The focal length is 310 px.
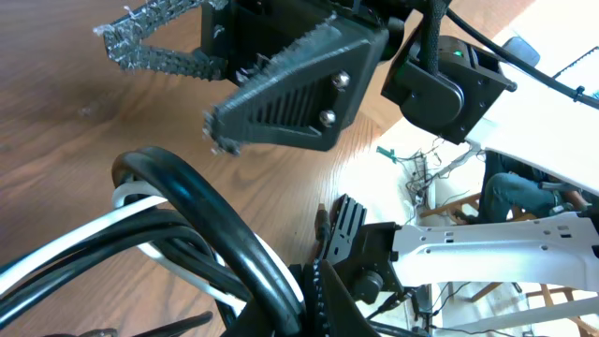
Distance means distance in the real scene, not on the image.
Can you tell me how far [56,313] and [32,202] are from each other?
13.0 centimetres

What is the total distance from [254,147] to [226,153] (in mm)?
63

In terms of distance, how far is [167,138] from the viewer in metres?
0.49

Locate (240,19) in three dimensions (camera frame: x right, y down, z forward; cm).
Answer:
(-3.7, -9.0, 18.2)

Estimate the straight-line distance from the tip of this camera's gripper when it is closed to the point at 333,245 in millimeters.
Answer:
449

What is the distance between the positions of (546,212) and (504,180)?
23.4 cm

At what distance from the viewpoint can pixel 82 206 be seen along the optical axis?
1.221 ft

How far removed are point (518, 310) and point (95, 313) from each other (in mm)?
2785

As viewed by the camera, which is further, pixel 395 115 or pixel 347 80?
pixel 395 115

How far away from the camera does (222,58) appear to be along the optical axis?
0.20 meters

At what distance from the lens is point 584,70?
6.761ft

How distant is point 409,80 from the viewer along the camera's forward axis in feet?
0.69

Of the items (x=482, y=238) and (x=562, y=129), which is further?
(x=482, y=238)

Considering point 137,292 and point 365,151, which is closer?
point 137,292

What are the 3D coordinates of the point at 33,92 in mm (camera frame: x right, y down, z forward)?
(-369, -105, 413)

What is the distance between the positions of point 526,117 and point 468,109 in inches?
1.72

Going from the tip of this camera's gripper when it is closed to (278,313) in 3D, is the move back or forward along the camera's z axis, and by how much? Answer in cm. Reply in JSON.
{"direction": "back", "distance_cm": 3.4}

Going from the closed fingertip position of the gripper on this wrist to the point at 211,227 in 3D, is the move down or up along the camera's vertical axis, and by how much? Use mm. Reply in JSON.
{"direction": "up", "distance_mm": 22}

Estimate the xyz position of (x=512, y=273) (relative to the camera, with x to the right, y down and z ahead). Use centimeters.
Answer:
(22.6, 11.3, 32.3)

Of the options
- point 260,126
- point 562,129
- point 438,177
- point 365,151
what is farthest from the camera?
point 438,177

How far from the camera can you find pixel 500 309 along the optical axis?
6.966 feet

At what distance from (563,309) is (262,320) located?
1950 mm

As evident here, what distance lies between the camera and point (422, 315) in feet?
5.47

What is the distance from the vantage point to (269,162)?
0.59 meters

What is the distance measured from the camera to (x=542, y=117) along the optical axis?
220 millimetres

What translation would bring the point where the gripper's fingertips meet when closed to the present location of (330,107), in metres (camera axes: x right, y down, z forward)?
(0.015, -0.064, 0.052)

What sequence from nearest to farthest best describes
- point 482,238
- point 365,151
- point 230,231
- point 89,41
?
point 230,231 → point 482,238 → point 89,41 → point 365,151
